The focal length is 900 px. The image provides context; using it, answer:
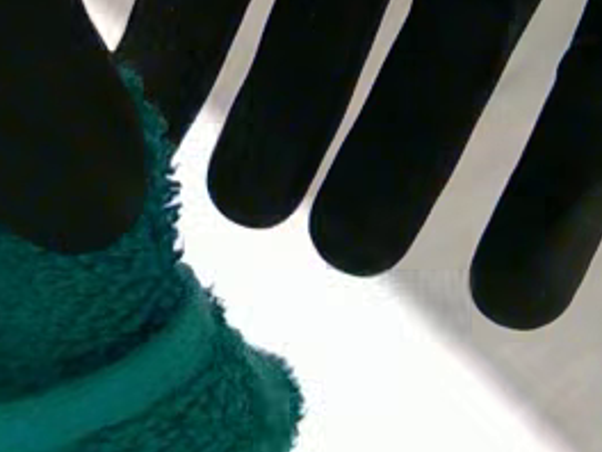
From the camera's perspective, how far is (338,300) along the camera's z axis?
23.35 inches

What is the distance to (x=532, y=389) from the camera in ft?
2.084

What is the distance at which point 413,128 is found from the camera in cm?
13.8

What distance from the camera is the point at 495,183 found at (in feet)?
2.069

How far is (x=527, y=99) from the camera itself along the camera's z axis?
615 mm

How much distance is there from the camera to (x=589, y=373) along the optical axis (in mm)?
617

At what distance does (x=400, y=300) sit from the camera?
2.168 ft

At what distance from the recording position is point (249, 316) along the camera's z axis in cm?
50.4

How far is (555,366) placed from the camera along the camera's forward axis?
62.7 cm
